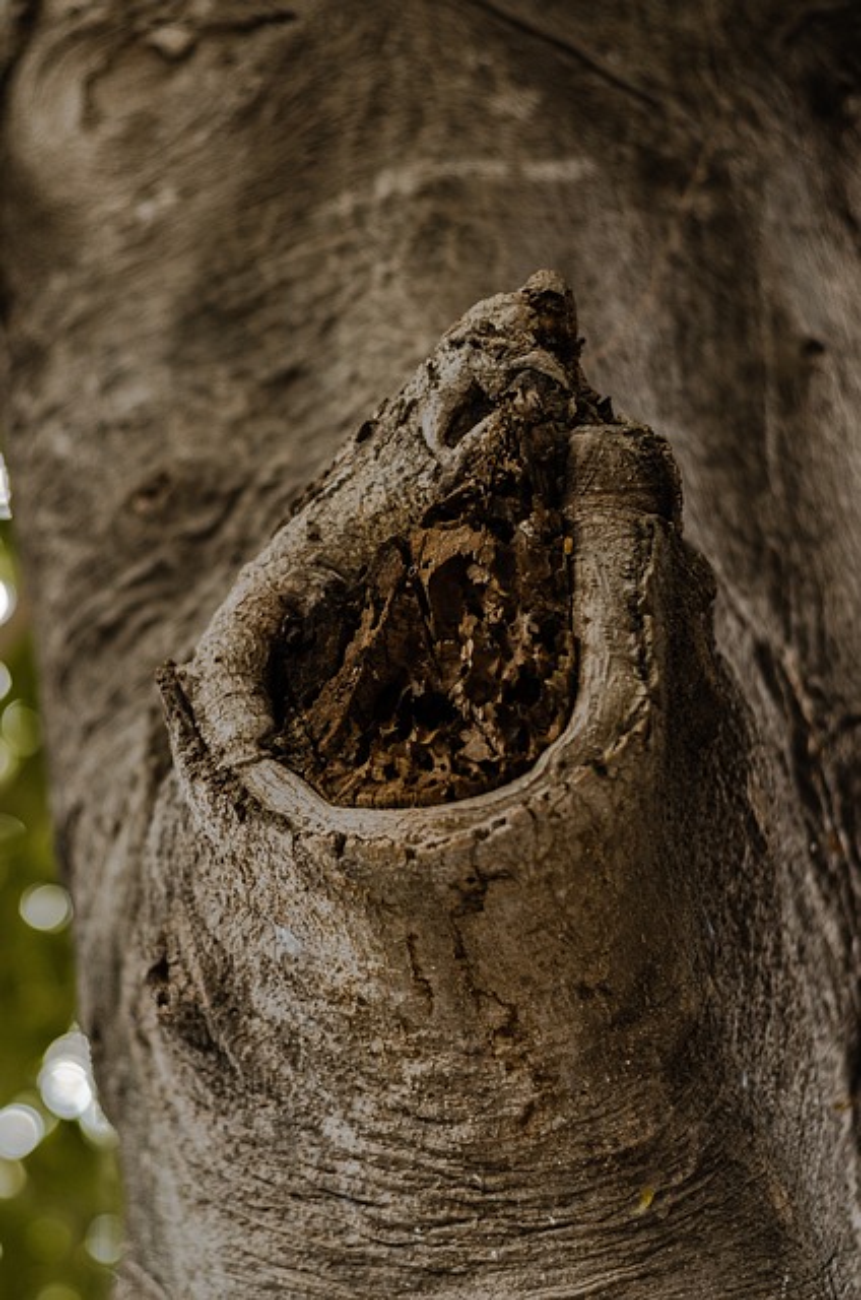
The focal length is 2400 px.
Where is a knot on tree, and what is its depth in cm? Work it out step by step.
Pixel: (439, 573)
Edges: (277, 781), (573, 301)
Apparent span = √((573 - 277)² + (781 - 301)²) = 564 px
Physical span ≈ 14.0 cm
Depth = focal length · physical span / apparent span = 2400 · 14.0 / 564 = 59.6 cm
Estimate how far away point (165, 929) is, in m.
0.66
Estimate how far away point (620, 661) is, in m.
0.56
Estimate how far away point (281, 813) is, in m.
0.56
